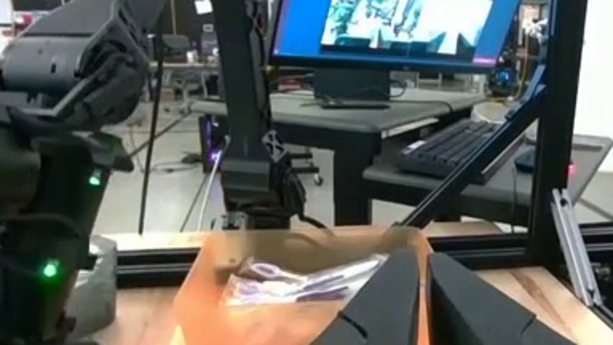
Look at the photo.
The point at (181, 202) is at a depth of 371.0cm.
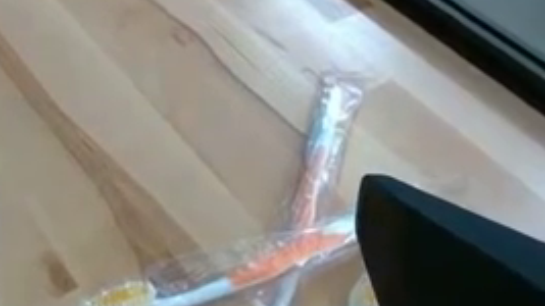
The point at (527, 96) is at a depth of 41.0cm.
